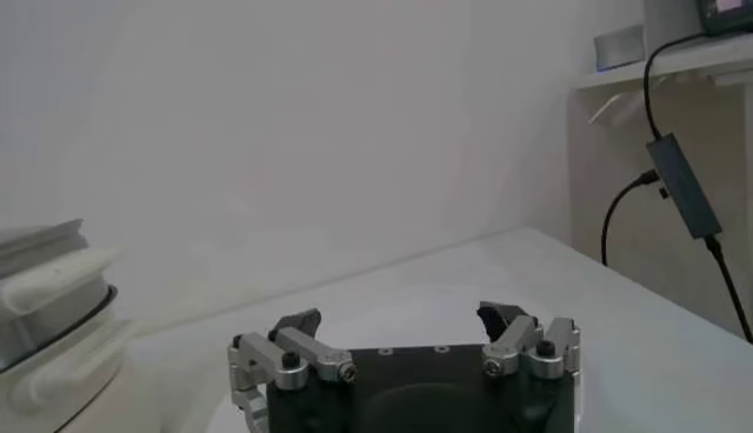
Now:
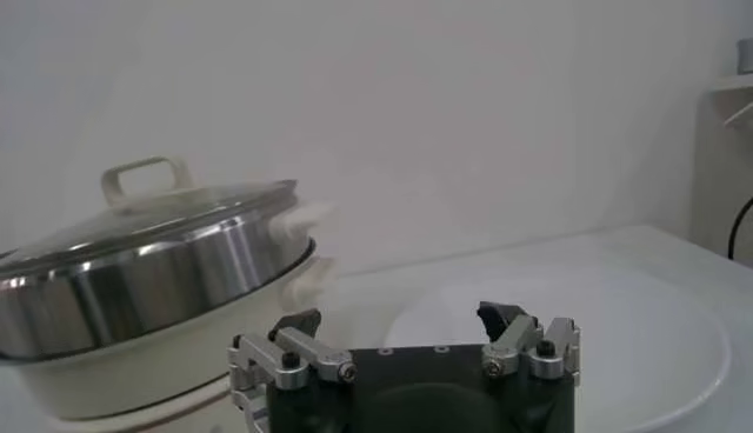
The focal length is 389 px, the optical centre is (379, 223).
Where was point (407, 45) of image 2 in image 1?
[256, 44]
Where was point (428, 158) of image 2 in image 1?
[296, 171]
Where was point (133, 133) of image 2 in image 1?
out of view
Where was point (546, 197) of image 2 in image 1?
[429, 205]
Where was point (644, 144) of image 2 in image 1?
[521, 144]
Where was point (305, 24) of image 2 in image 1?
[127, 19]
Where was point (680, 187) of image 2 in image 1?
[560, 186]
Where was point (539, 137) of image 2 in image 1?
[415, 141]
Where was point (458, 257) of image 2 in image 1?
[342, 278]
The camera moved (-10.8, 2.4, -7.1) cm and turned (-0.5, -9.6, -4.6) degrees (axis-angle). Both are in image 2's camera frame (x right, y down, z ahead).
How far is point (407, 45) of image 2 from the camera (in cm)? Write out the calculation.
Match in image 1: (256, 44)
Lens distortion: small
Without the rotation = (256, 44) rotated by (0.5, 9.6, 4.6) degrees = (338, 40)
Parallax in x = 338 − 407 = -69 px
Pixels from centre = 338 − 379 = -41 px
Depth = (focal length × move right − pixels from centre × move ahead) / parallax = (389 × (-10.8) − (-41) × (-7.1)) / (-69) = (-4201.2 − 291.1) / (-69) = -4492.3 / (-69) = 65.1 cm
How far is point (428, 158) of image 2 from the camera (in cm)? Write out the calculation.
Match in image 1: (296, 171)
Lens distortion: small
Without the rotation = (296, 171) rotated by (0.5, 9.6, 4.6) degrees = (367, 165)
Parallax in x = 367 − 428 = -61 px
Pixels from centre = 367 − 379 = -12 px
Depth = (focal length × move right − pixels from centre × move ahead) / parallax = (389 × (-10.8) − (-12) × (-7.1)) / (-61) = (-4201.2 − 85.2) / (-61) = -4286.4 / (-61) = 70.3 cm
